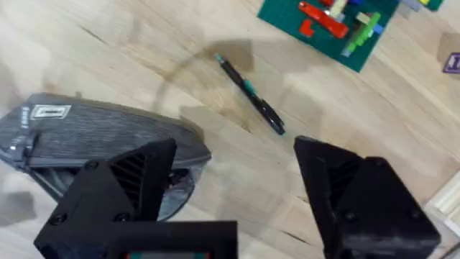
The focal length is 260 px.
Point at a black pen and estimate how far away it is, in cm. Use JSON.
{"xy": [262, 106], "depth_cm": 35.2}
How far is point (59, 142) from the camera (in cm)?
26.1
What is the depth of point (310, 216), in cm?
40.8
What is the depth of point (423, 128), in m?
0.391
